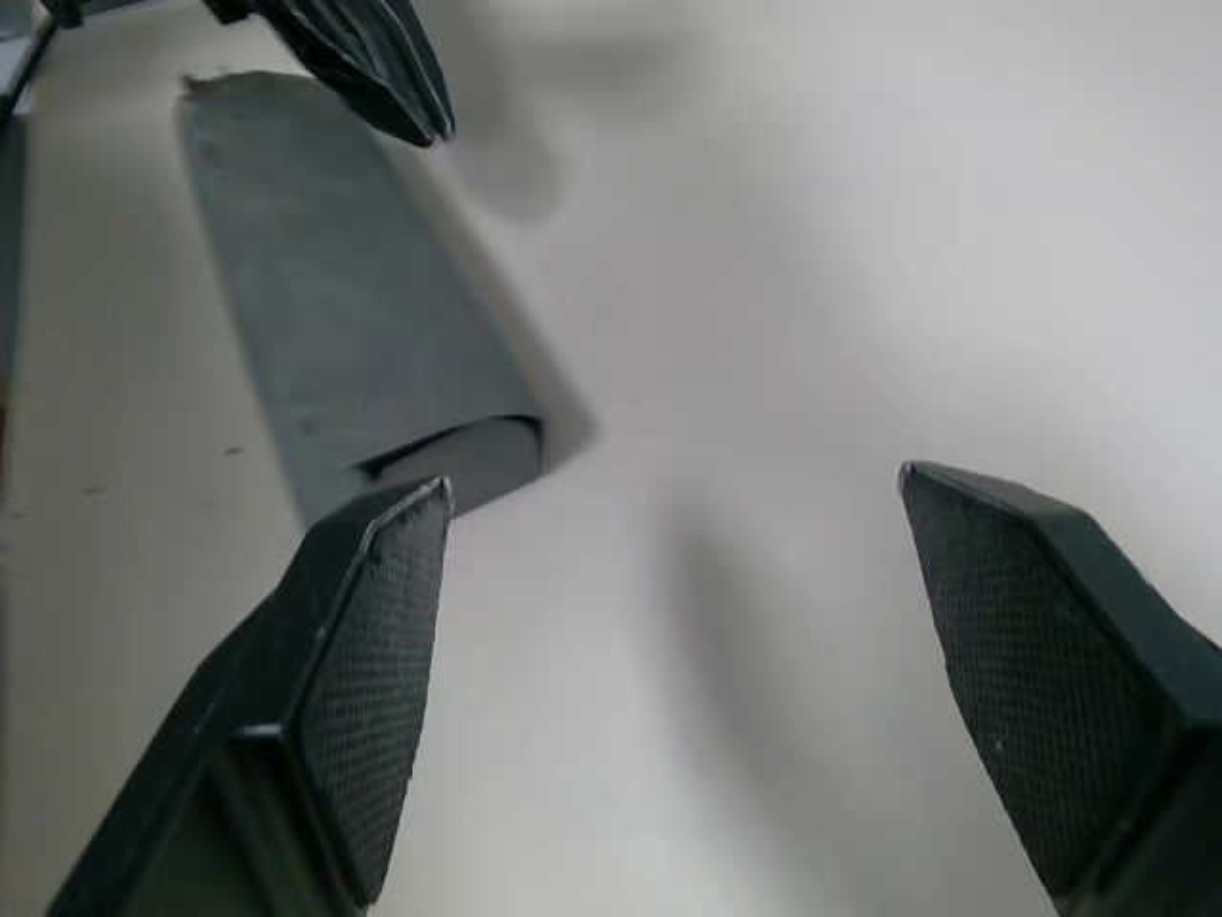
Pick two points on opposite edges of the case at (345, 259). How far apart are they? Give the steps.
Physical span ≈ 5.9 cm
Edge pixels: (233, 313), (428, 220)
Span in the image = sqrt((428 - 233)^2 + (313 - 220)^2) = 216 px
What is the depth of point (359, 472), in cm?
16.5
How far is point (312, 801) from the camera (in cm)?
5.9
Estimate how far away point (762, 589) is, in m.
0.173
